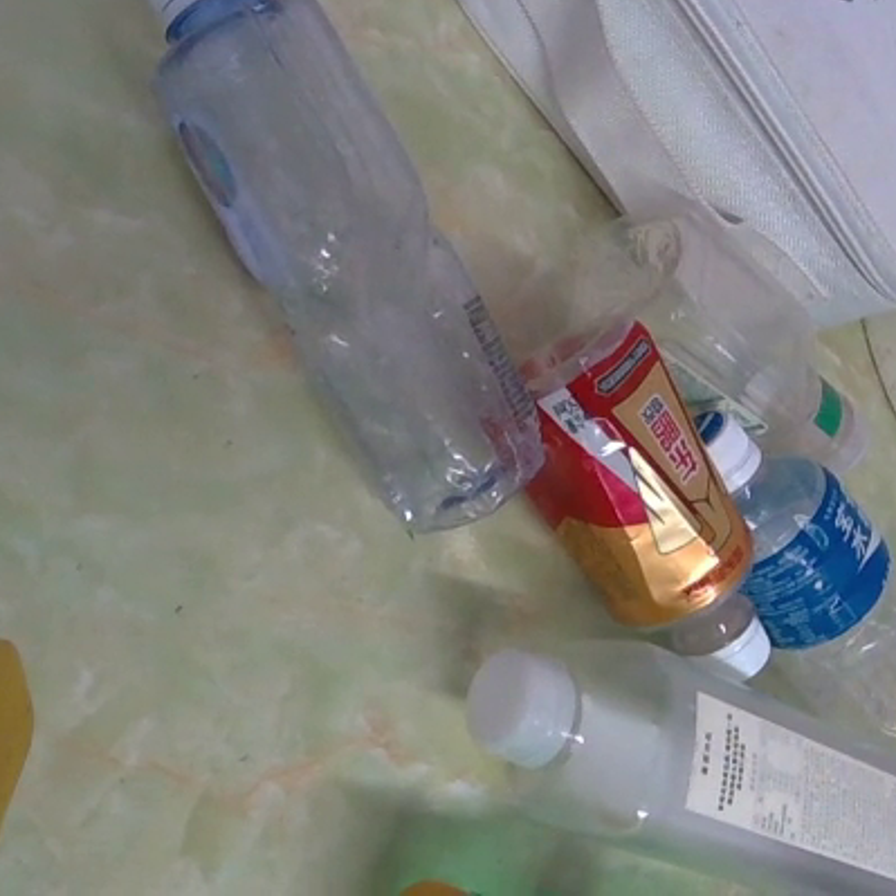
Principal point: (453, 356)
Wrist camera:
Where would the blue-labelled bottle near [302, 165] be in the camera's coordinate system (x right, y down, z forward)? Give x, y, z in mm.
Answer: (-41, -51, 236)
